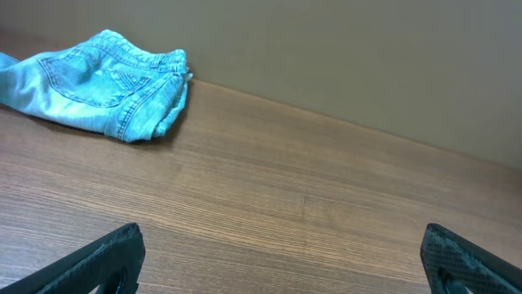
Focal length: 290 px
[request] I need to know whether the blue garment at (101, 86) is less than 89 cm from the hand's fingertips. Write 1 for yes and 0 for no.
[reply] 1
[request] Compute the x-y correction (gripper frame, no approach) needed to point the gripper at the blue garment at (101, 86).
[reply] left: 27.3 cm, then down: 4.9 cm
